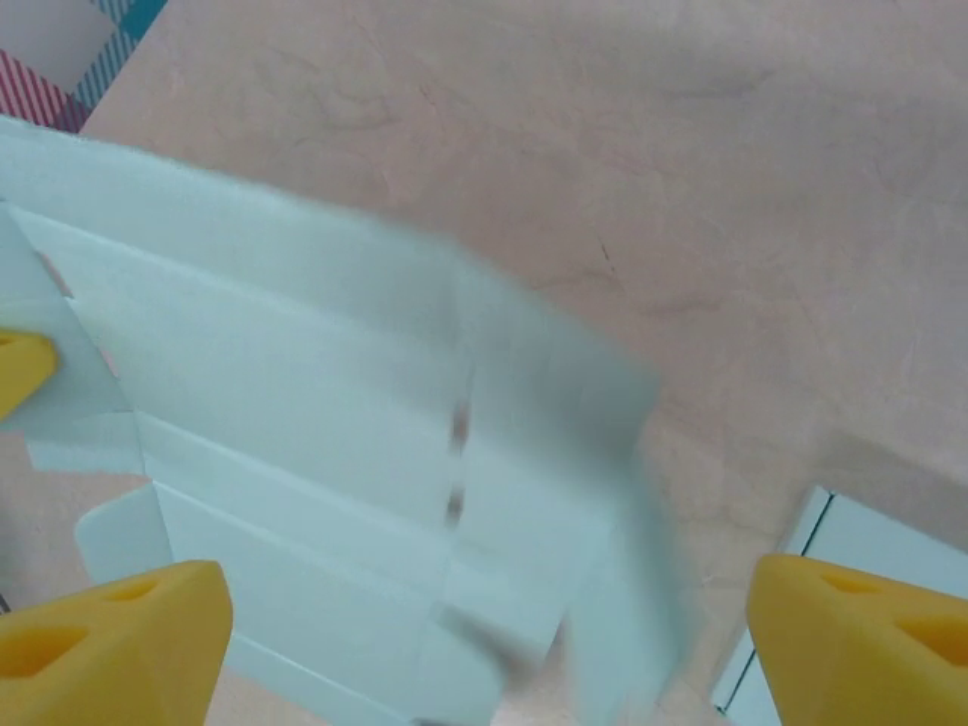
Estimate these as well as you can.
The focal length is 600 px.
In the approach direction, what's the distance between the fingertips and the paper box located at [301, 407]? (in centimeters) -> 9.5 cm
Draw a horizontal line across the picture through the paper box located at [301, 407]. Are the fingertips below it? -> yes
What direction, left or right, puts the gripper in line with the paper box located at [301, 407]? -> left
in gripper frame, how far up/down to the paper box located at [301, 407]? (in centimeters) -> down 2.3 cm
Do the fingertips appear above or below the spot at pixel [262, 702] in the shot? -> above
